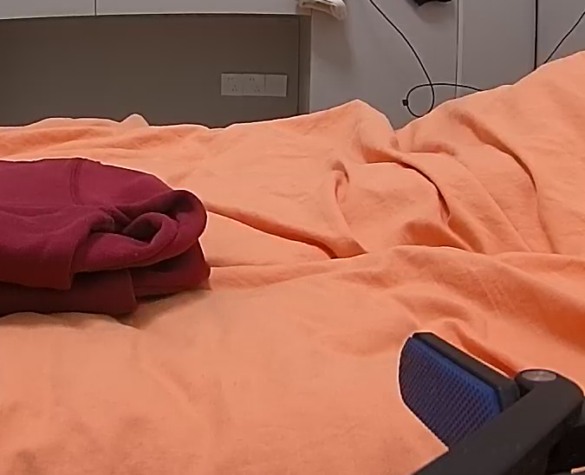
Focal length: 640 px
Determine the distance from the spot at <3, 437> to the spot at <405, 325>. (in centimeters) 21.0 centimeters
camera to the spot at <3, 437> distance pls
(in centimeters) 21.2 centimeters
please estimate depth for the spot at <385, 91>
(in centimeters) 193.4 centimeters
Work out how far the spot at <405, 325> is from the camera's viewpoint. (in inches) 13.3 inches
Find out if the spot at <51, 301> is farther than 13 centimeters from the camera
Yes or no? Yes
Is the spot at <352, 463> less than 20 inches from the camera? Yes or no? Yes
